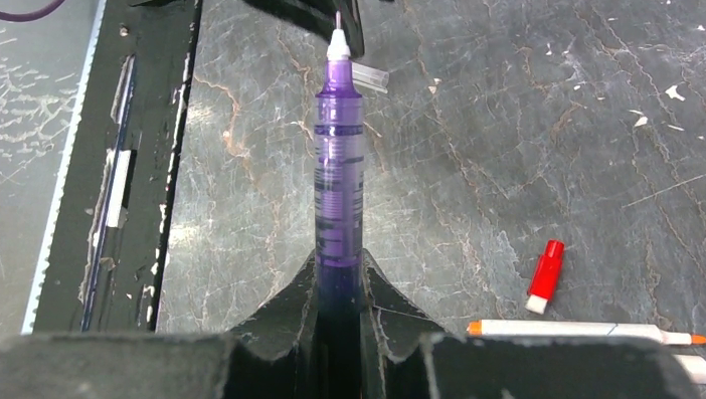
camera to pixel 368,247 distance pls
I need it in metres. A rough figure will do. roughly 0.28 m
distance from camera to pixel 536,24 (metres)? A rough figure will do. roughly 0.30 m
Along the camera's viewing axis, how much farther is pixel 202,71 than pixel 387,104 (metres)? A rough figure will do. roughly 0.07 m
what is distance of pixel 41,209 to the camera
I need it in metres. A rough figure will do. roughly 0.38 m
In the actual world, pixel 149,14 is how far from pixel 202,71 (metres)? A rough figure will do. roughly 0.11 m
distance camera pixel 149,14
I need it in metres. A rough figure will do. roughly 0.42 m
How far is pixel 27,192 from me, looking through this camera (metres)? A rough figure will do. roughly 0.40 m
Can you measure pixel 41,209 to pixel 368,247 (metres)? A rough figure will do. roughly 0.31 m
